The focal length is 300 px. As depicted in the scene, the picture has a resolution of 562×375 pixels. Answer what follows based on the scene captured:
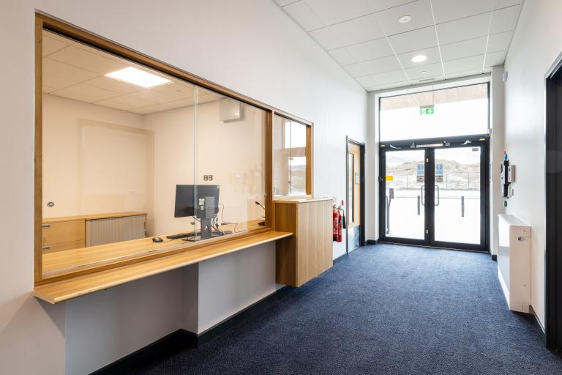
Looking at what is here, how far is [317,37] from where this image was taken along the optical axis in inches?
161

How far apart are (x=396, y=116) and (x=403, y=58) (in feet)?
6.18

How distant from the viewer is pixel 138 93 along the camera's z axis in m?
2.49

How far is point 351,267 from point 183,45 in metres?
3.76

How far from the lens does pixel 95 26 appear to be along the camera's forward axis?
1.72 m

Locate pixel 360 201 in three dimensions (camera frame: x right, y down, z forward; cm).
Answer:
(165, 28, 626)

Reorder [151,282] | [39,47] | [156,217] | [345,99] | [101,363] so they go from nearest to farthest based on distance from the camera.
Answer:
[39,47], [101,363], [151,282], [156,217], [345,99]

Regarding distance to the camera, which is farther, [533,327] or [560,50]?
[533,327]

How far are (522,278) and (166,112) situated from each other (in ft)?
12.6

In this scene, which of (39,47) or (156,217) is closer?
(39,47)

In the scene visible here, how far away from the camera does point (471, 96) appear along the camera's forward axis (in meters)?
5.77

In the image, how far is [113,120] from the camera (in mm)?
2396

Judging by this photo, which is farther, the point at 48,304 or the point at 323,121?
the point at 323,121

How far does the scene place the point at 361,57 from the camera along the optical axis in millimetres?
4699

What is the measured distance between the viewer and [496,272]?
14.4 ft

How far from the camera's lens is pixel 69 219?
1.99m

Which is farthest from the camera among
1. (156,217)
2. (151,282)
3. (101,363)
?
(156,217)

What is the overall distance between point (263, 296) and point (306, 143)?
2.06m

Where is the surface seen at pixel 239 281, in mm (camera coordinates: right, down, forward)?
(-394, 896, 2875)

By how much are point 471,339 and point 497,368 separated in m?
0.39

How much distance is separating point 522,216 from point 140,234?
3888 mm

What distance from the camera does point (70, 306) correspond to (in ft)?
5.81

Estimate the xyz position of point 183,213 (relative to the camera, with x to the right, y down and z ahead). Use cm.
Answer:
(-88, 23, 272)
